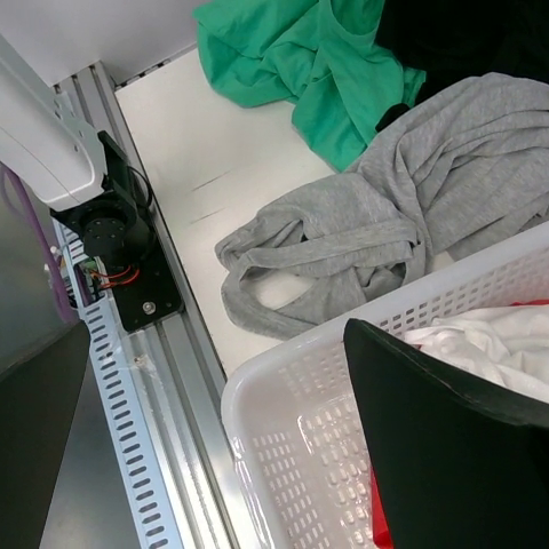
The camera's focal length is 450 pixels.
Question: Tell me how much farther the gripper must advance to line up with the white cloth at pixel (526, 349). Use metres.
Answer: 0.067 m

Question: Going 0.1 m along the direction the fingers point: short of the white basket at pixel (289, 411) still? (yes/no)
Answer: no

Question: To get my fingers lined up with the white cloth, which way and how far do I move sideways (metres)?
Answer: right by 0.202 m

Question: What's the sideways correction so the jaws line up with the gray garment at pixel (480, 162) (metres)?
Answer: right by 0.233 m

